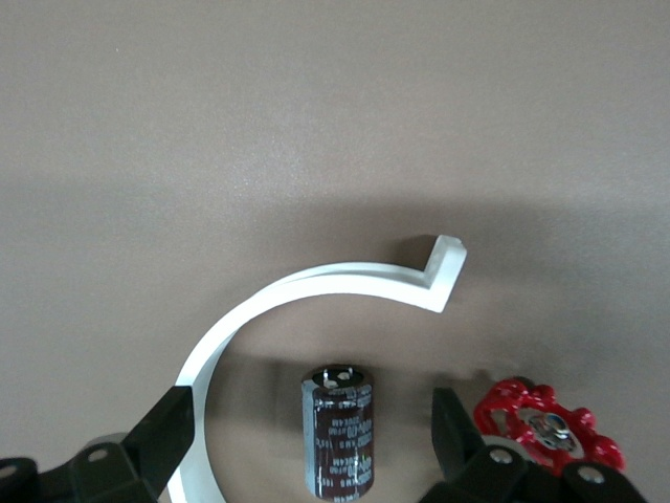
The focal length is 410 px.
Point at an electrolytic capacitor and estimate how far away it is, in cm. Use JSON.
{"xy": [338, 430], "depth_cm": 15.7}
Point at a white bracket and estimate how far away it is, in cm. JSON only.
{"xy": [314, 289], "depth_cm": 15.6}
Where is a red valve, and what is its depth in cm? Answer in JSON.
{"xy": [543, 425], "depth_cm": 14.6}
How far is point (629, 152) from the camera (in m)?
0.161
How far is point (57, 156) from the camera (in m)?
0.185
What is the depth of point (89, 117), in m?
0.182
